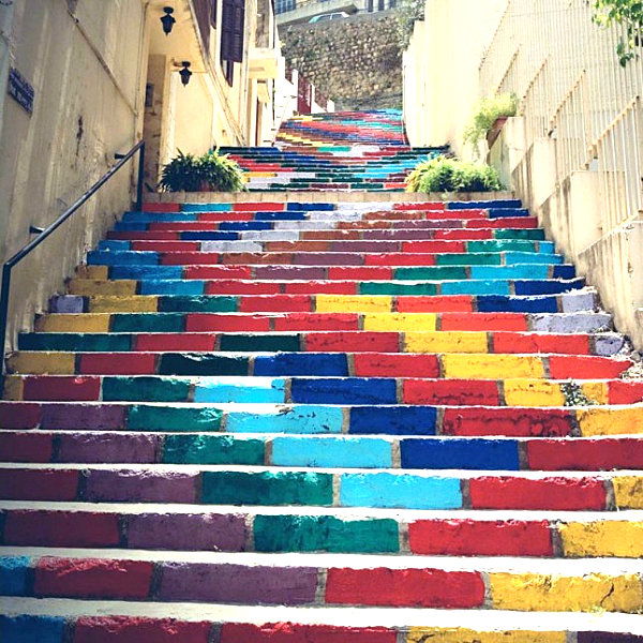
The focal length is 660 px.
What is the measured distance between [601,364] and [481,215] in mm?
3046

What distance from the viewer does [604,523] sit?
9.23ft

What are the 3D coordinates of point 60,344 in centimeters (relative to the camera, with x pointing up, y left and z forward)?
(-15, 175, 446)

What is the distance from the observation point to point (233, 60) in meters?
12.4

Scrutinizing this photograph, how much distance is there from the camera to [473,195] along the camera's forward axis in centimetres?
740

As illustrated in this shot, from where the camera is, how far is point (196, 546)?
285cm

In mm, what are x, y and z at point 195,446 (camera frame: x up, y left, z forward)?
(-637, 643, 3393)

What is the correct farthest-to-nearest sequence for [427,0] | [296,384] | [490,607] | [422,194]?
[427,0] → [422,194] → [296,384] → [490,607]

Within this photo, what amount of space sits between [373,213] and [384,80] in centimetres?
2296

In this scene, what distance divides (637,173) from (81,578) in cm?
407

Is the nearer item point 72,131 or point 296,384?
point 296,384

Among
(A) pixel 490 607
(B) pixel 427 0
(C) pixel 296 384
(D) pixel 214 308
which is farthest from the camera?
(B) pixel 427 0

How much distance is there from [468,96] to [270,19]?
9.13 meters

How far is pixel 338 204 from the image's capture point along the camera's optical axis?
7.36 m

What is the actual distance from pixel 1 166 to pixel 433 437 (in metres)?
3.05

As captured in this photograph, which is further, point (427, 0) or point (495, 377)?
point (427, 0)

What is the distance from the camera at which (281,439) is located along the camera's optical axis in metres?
3.39

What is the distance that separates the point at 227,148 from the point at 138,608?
10.7 meters

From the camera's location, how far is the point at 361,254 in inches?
224

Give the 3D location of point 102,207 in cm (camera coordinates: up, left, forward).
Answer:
(108, 207, 629)

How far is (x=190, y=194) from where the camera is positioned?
7.63 metres

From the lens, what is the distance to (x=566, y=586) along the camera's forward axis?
256 centimetres
